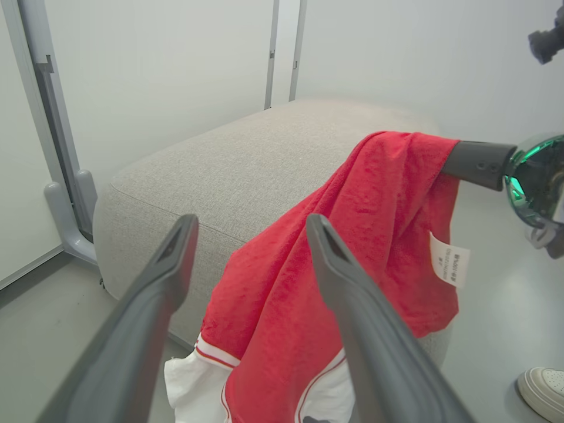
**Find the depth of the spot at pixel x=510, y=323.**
It's about 69.9 centimeters away.

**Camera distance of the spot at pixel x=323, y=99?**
I'd estimate 101.8 centimeters.

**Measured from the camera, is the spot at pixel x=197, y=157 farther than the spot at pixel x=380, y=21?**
No

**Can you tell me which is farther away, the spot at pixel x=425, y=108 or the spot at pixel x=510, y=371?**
The farther one is the spot at pixel x=425, y=108.

